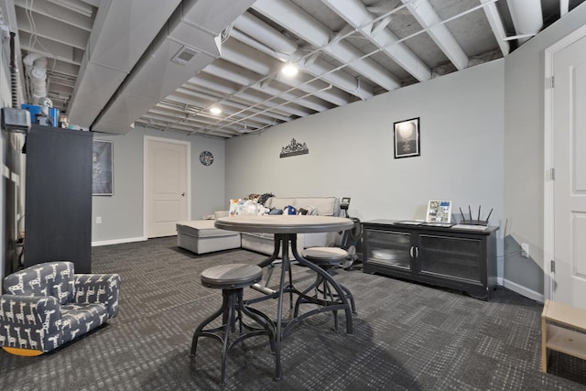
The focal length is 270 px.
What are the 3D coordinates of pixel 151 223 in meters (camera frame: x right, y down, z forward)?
(-3.25, 0.65, 6.14)

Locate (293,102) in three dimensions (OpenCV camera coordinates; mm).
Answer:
(8, -1533, 4395)

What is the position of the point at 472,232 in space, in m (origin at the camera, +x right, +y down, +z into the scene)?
(1.75, 0.36, 2.61)

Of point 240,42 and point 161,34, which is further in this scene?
point 240,42

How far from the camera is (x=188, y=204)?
265 inches

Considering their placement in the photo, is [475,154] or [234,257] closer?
[475,154]

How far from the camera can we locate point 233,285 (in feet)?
4.82

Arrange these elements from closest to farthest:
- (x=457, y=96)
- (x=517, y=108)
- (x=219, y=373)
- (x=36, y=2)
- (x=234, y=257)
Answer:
(x=219, y=373) → (x=36, y=2) → (x=517, y=108) → (x=457, y=96) → (x=234, y=257)

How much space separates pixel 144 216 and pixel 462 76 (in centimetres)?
632

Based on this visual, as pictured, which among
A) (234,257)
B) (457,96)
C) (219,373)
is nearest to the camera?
(219,373)

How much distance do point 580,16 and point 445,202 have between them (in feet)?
6.30

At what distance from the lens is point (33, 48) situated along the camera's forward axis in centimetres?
275

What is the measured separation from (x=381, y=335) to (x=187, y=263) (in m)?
3.01

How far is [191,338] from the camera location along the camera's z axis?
1.89m

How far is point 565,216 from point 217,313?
288 cm

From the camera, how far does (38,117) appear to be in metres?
2.25

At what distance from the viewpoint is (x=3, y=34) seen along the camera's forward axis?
2191mm

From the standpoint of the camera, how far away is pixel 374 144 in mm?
4113

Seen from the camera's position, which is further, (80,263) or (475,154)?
(475,154)

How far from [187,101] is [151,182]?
2.68m

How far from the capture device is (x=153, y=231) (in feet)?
20.2

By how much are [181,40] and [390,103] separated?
2.91 meters

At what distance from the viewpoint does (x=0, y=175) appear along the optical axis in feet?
6.59
